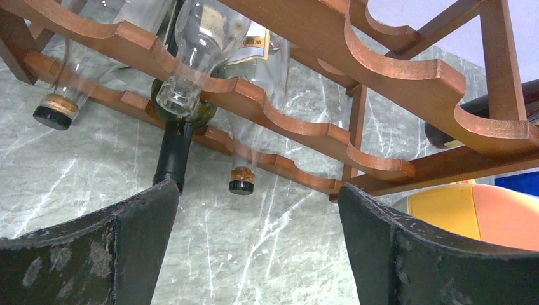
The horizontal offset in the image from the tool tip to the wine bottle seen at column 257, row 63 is 1.0 centimetres left.
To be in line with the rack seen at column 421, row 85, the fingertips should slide 10.0 centimetres right.
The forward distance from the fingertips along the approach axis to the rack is 6.0 centimetres.
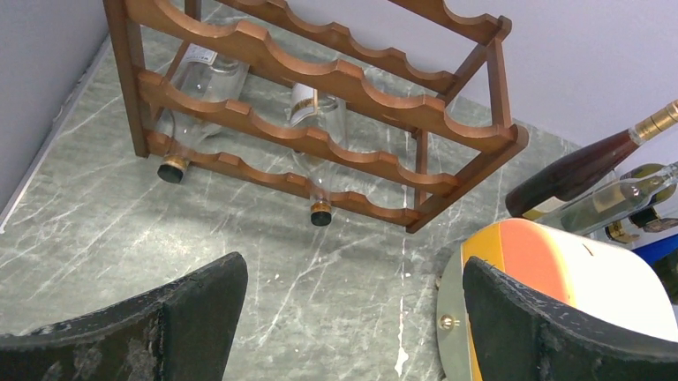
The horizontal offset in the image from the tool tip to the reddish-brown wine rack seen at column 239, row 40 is 11.6 centimetres left.
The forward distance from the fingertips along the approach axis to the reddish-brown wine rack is 26.0 centimetres.
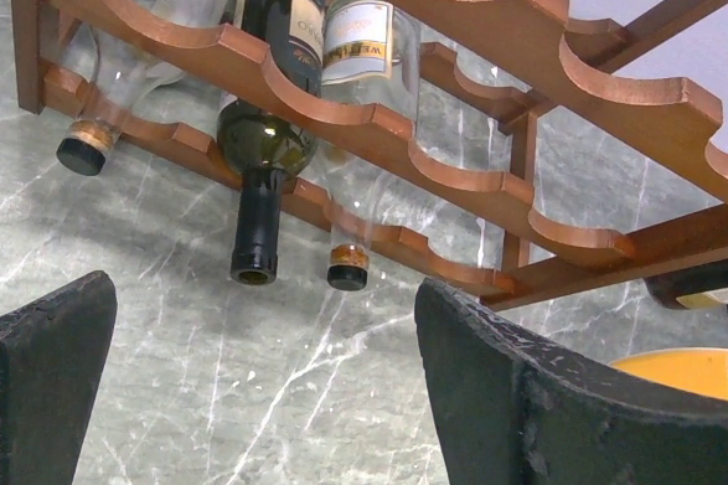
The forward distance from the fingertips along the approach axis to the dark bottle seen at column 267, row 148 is 18.4 centimetres.
